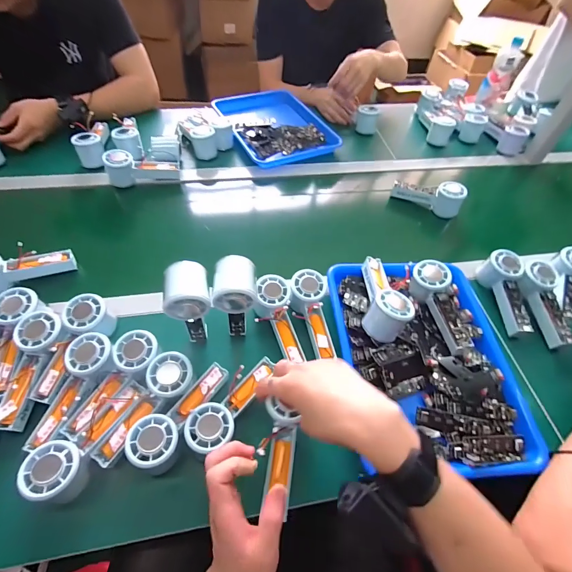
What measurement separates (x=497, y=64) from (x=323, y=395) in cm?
115.1

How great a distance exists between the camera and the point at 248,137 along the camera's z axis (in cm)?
83.9

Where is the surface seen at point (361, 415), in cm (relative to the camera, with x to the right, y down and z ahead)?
(6.8, 11.7, 29.9)

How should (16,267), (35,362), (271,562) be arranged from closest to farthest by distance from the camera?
(271,562) → (35,362) → (16,267)

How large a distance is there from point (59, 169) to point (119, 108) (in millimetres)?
222

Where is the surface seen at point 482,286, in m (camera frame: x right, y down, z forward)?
(0.376, 0.001, 0.633)

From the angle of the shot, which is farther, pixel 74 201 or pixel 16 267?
pixel 74 201

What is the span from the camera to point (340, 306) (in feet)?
1.782

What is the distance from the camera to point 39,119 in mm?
743

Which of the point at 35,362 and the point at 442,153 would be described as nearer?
the point at 35,362

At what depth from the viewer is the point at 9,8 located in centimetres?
71.3

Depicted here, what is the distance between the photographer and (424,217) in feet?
2.569

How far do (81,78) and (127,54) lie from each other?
0.163 meters

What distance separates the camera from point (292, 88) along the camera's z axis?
43.59 inches

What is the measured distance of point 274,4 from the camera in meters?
0.992

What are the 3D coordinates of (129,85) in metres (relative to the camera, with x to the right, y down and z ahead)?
(-0.413, -0.529, 0.851)

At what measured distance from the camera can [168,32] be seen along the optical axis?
6.866ft

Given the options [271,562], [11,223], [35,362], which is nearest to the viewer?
[271,562]

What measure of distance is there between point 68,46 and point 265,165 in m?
0.639

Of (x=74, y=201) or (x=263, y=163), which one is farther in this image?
(x=74, y=201)

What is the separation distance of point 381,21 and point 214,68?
5.688 feet

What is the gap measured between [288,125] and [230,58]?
75.71 inches

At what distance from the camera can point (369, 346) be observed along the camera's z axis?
1.656 ft
